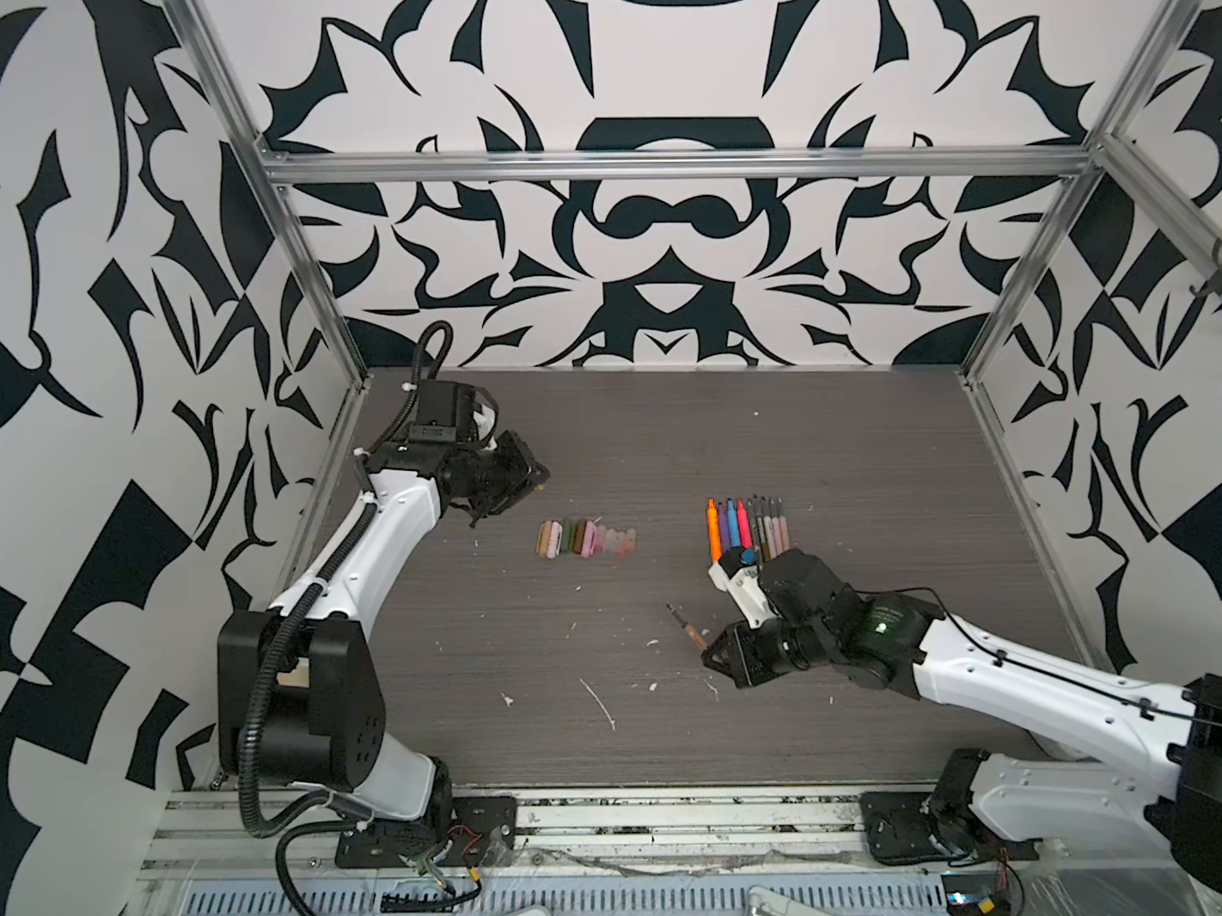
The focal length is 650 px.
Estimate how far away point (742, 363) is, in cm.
127.6
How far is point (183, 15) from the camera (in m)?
0.79
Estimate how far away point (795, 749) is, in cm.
81.1
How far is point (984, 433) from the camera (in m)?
1.18
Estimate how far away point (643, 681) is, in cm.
86.5
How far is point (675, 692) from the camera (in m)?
0.86
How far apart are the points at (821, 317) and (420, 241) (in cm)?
71.0
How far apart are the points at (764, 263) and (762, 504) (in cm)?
40.9
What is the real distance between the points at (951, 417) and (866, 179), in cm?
47.7
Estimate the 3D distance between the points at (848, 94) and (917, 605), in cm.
69.3
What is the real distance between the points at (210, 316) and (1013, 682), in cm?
99.2
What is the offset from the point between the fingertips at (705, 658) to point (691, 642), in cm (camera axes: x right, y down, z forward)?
-1.7, -1.6, 1.1
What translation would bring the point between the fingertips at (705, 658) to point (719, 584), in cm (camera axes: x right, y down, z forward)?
1.2, -9.7, -3.5
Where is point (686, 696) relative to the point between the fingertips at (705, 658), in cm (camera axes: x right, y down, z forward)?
-1.8, 7.6, 7.6
